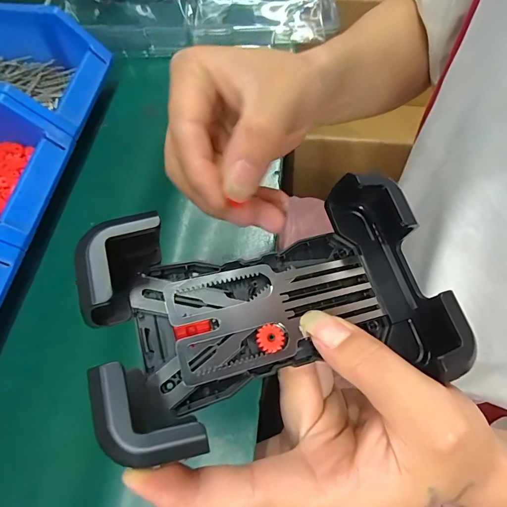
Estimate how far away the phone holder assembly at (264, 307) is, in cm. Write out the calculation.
Endpoints: (88, 395), (460, 307)
Actual size ≈ 15.6 cm
Size in the image = sqrt((460 - 88)^2 + (395 - 307)^2) = 382 px
Focal length ≈ 360 px
Depth = focal length * actual size / size in the image = 360 * 15.6 / 382 = 14.7 cm
